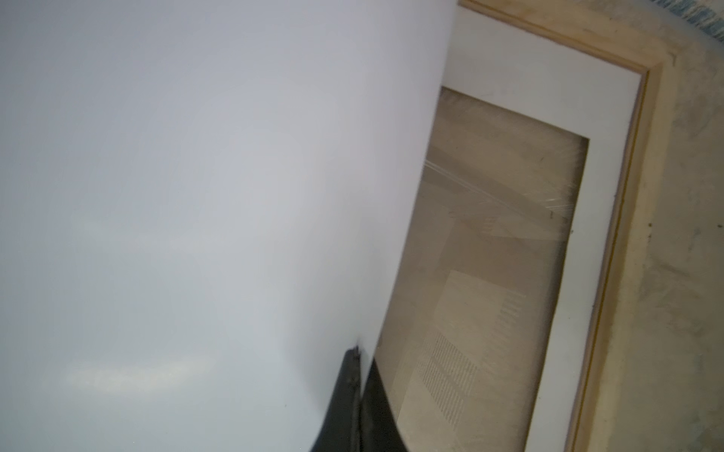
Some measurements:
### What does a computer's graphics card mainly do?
It renders images for the display.

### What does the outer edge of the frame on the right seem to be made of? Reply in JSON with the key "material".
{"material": "wood"}

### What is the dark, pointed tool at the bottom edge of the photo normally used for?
It is normally used for gripping and picking up objects.

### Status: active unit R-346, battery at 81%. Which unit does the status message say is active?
The active unit is R-346.

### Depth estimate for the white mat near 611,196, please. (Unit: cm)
17.3 centimeters

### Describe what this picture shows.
A large, smooth white sheet is close to the camera on the left, partly covering a frame with a white border and a clear, see-through middle, with the dark tips of a gripper at the bottom.

